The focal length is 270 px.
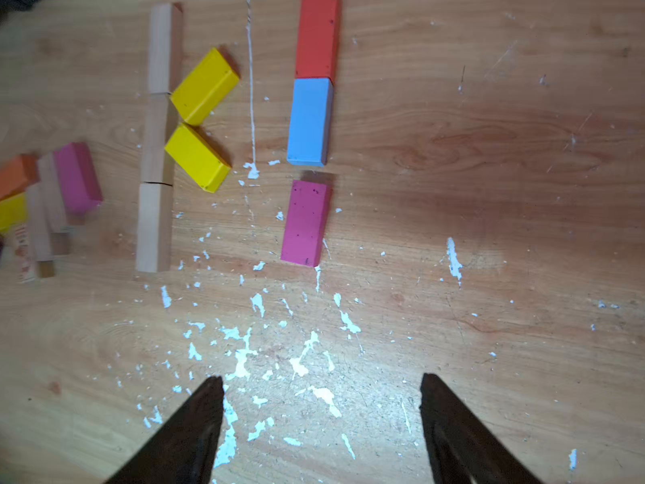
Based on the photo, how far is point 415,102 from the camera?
20.4 cm

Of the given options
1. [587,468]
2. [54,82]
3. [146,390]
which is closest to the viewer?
[587,468]

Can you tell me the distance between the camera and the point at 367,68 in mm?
214

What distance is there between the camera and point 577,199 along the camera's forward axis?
179 millimetres

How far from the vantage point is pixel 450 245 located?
0.199 metres

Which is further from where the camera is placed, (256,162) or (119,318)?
(119,318)

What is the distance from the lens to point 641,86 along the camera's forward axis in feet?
0.557

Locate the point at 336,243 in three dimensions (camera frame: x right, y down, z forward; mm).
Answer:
(12, 0, 221)

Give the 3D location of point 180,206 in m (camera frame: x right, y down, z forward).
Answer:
(-0.135, -0.032, 0.259)

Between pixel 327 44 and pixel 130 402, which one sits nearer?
pixel 327 44

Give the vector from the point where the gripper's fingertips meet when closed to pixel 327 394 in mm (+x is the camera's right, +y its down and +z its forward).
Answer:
(3, 67, 127)

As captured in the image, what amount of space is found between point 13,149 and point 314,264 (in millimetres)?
390

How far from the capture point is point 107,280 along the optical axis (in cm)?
28.0

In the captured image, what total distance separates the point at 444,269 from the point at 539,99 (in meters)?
0.126

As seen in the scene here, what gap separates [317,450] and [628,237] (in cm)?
26.3

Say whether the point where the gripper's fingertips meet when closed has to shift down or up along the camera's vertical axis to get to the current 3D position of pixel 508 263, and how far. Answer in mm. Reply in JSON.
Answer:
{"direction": "up", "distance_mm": 35}

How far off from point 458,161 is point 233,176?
186 millimetres

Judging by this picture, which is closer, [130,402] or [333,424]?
[333,424]

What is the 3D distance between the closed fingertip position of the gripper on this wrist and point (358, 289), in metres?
0.124

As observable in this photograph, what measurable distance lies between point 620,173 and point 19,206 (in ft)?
1.757

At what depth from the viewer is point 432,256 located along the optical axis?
0.202 meters

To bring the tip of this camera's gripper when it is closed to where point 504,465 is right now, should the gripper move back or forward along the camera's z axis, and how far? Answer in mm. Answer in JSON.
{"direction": "back", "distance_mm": 36}

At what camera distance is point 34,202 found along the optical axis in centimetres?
28.8

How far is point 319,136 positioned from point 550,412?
242 millimetres

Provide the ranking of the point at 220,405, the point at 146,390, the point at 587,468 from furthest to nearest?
the point at 146,390
the point at 587,468
the point at 220,405

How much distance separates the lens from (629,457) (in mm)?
174

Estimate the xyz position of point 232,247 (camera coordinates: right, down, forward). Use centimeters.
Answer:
(-8.1, 0.4, 24.5)
